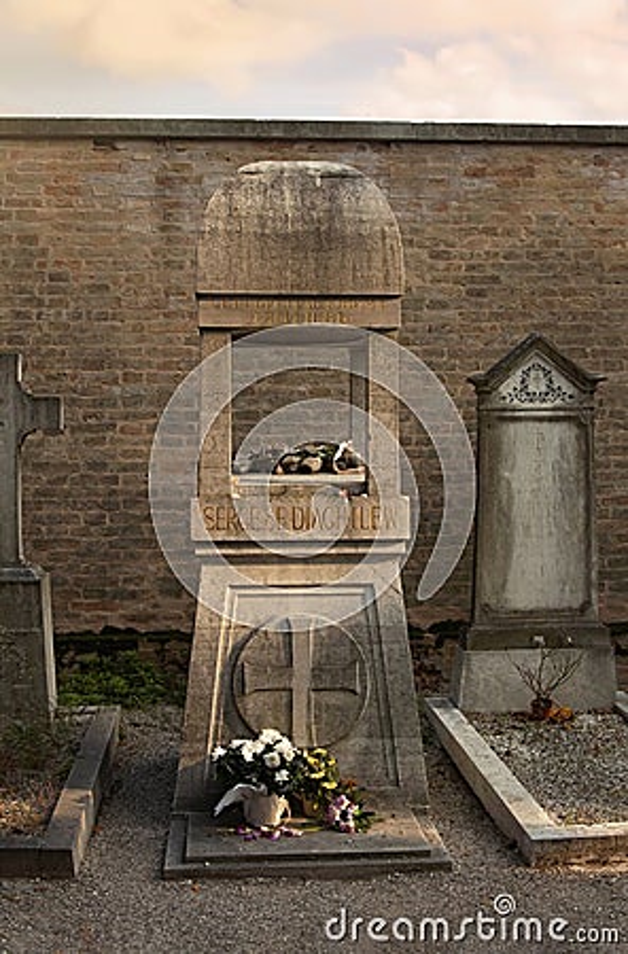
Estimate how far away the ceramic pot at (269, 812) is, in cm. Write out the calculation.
Endpoints: (242, 810), (290, 810)
Real span ≈ 23.1 cm
Apparent span = 290 - 242 = 48 px
Focal length ≈ 1280 px
Depth = focal length × real span / apparent span = 1280 × 23.1 / 48 = 616.0 cm
